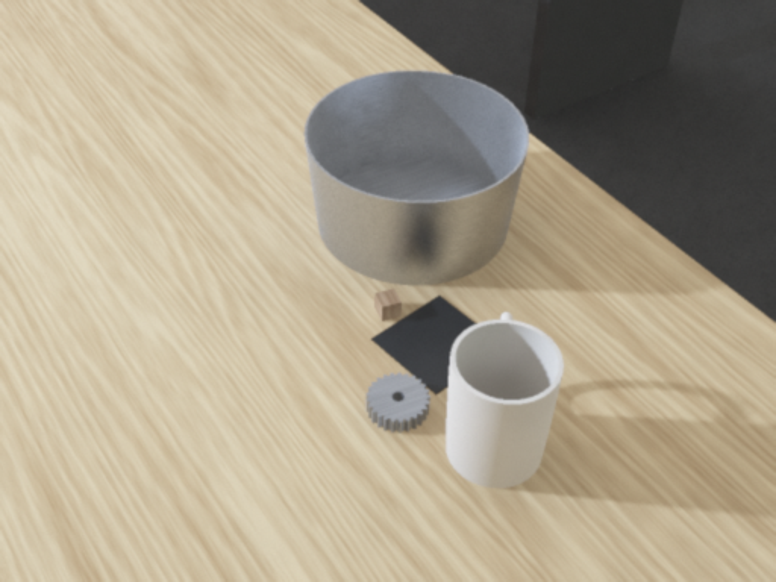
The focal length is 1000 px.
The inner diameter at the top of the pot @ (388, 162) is 223mm.
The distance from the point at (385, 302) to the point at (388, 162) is 243mm.
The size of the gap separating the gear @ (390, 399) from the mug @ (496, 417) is 23mm.
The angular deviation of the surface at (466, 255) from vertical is 5 deg.
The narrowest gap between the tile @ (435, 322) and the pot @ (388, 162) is 18mm.
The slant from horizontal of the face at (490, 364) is 89 deg.
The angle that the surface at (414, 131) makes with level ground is 85 deg.
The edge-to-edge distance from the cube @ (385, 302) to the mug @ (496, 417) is 118mm.
